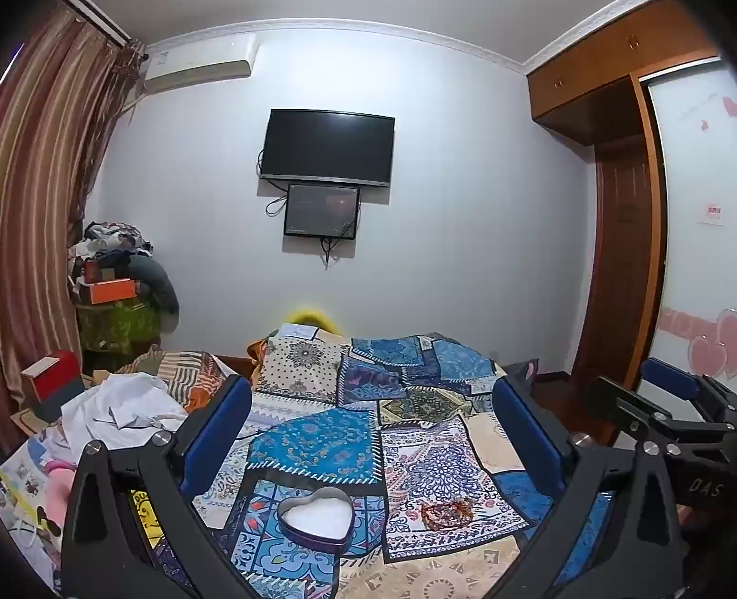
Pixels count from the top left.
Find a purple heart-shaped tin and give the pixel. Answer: column 317, row 519
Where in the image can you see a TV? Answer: column 328, row 149
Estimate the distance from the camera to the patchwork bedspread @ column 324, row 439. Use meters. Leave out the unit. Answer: 0.5
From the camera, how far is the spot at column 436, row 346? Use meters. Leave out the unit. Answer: 1.0
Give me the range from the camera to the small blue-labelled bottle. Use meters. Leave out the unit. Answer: Not in view.
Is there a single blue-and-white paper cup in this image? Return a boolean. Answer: False
